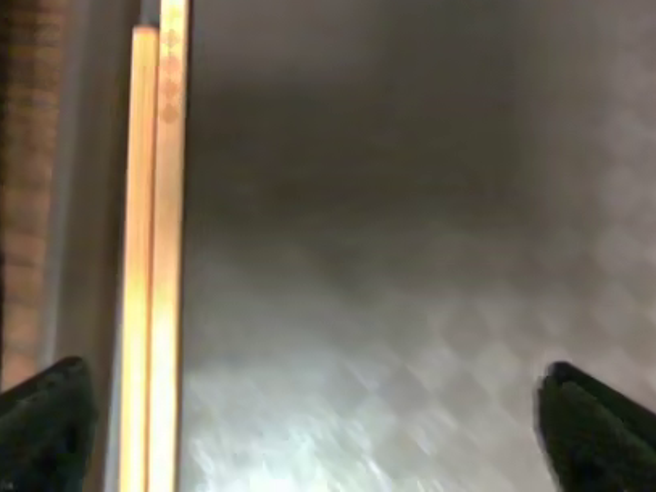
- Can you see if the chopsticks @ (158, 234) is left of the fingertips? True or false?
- true
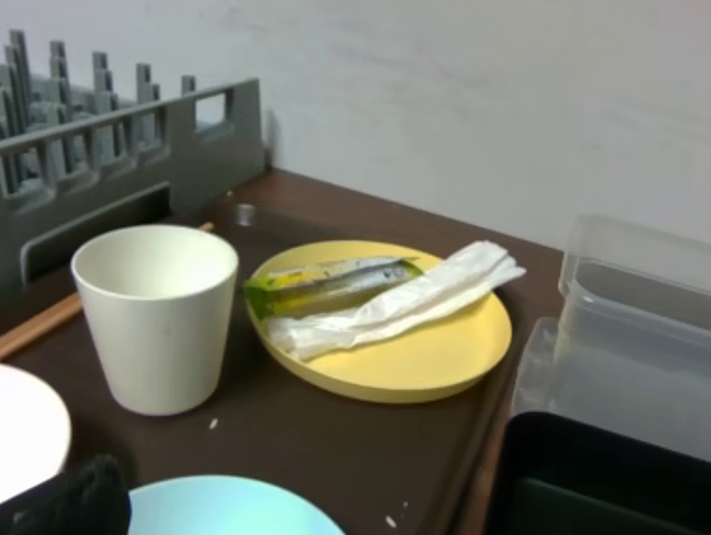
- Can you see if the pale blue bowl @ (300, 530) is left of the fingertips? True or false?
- true
